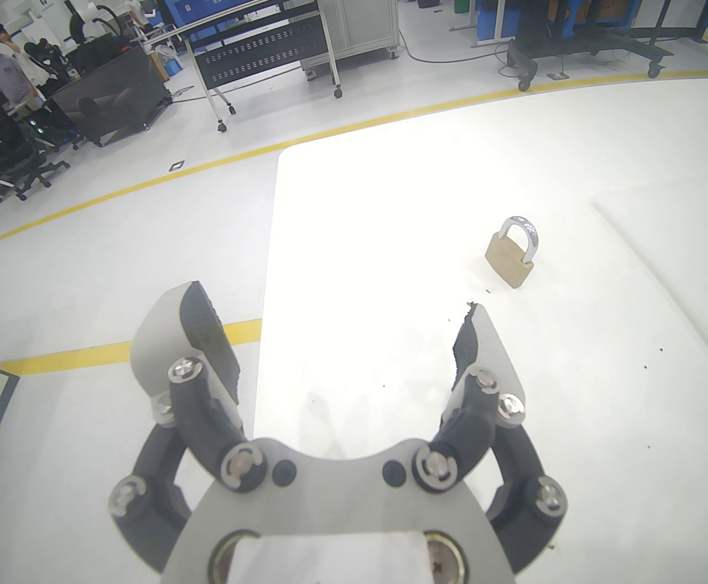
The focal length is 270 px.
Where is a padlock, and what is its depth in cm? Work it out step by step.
Pixel: (505, 256)
Edge pixels: (496, 233), (533, 265)
Span in the image = sqrt((533 - 496)^2 + (265 - 233)^2) = 49 px
Actual span ≈ 4.2 cm
Distance from the camera = focal length * actual span / span in the image = 270 * 4.2 / 49 = 23.1 cm
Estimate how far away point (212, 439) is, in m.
0.067
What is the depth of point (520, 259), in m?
0.222
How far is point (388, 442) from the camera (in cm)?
20.2
